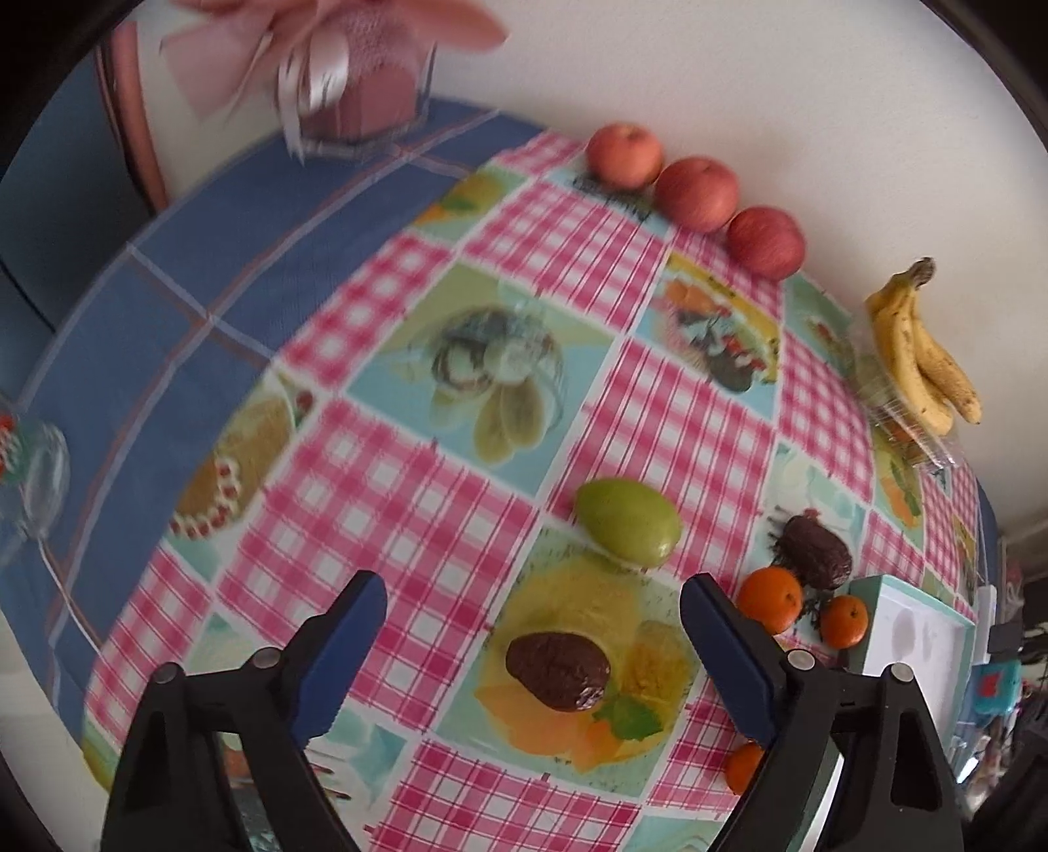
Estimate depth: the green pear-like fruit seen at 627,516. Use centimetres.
16.6cm
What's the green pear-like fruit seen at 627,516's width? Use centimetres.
3.3cm
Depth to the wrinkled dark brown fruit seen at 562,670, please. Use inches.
5.7in
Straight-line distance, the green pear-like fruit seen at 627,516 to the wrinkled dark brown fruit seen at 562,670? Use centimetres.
7.0cm
